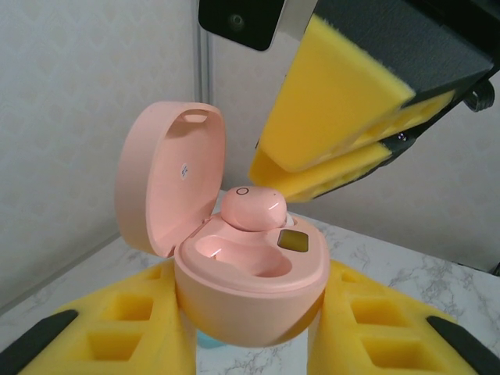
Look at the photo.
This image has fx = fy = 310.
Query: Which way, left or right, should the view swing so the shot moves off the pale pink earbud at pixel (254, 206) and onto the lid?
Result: Left.
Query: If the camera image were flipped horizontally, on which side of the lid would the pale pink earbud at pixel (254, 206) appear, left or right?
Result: Left.
